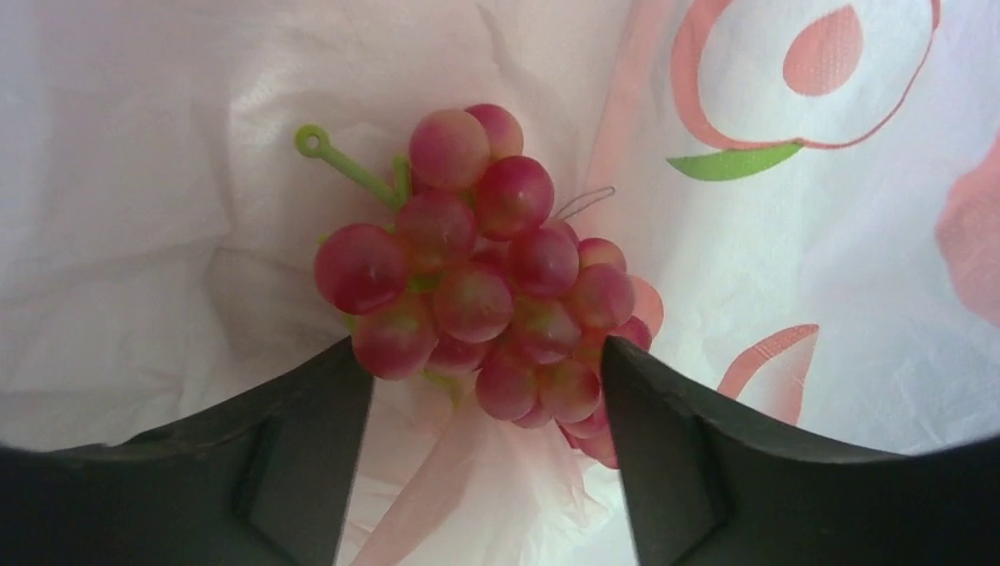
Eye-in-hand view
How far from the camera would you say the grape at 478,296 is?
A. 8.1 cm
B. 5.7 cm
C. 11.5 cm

C

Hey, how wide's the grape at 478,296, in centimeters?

1.8 cm

